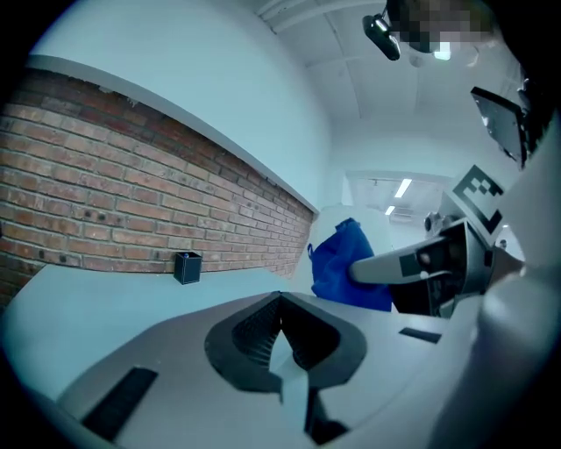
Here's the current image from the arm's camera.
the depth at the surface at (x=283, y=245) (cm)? 128.5
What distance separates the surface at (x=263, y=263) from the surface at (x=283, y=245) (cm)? 30.3
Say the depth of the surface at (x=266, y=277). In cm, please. 84.8
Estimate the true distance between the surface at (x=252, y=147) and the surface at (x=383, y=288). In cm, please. 77.7
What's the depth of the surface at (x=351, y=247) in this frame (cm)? 15.0
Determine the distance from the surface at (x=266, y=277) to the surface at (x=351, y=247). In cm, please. 78.7
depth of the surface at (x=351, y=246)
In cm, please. 15.0
